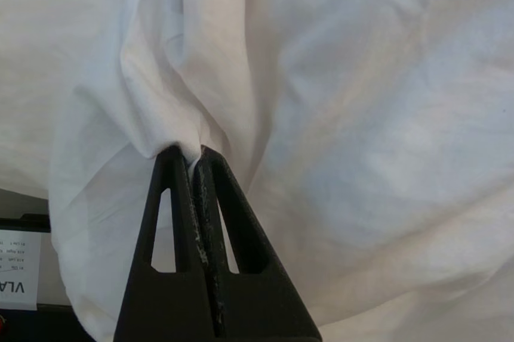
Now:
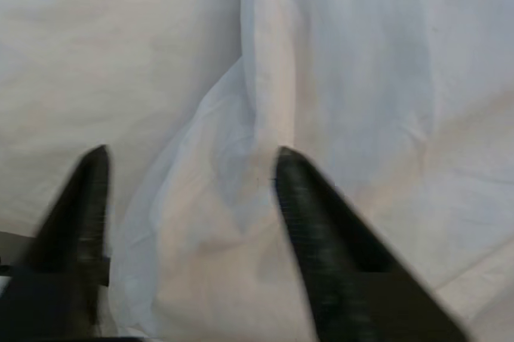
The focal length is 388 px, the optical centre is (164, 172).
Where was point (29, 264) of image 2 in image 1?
on the gripper
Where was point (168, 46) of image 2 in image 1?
out of view
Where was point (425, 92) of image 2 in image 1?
out of view
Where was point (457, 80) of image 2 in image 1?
out of view
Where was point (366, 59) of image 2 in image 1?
out of view
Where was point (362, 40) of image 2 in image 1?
out of view
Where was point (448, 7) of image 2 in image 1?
out of view
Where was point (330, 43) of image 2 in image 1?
out of view
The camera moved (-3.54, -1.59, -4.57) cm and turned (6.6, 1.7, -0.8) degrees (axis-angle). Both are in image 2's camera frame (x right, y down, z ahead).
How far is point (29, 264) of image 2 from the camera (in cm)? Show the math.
Match in image 1: it moves with the camera, so can't triangulate
Depth ~ 8.2 cm
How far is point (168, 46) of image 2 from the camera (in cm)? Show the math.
Match in image 1: out of view, so can't triangulate
Depth ~ 17.1 cm
